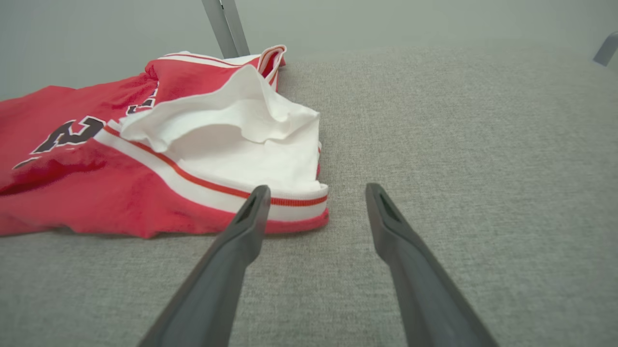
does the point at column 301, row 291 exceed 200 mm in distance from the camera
No.
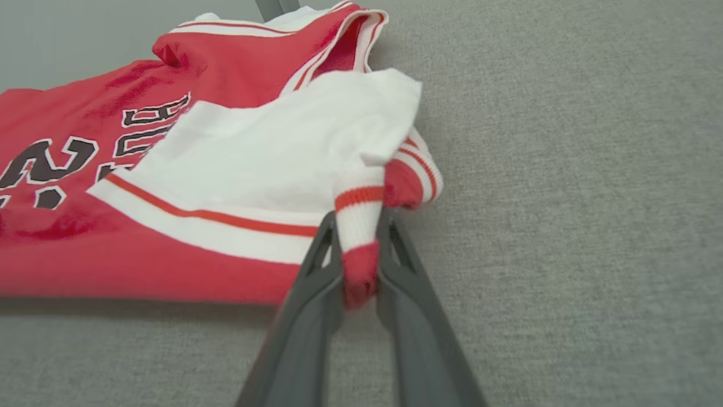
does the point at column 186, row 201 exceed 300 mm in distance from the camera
No.
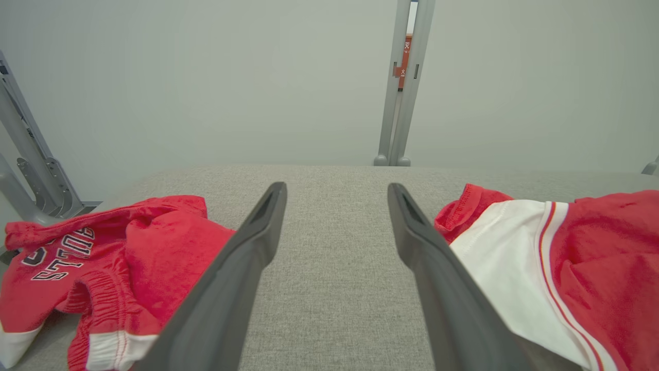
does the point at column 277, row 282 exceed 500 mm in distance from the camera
No.
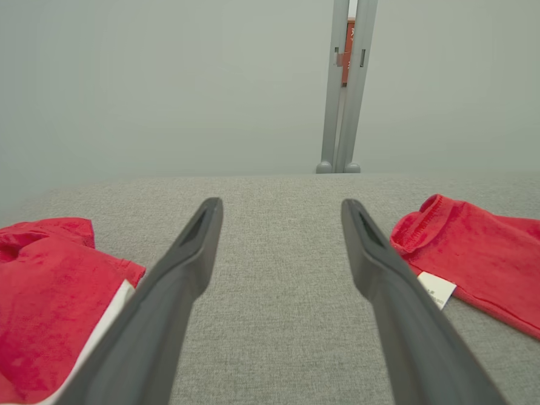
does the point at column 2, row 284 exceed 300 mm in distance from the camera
No.
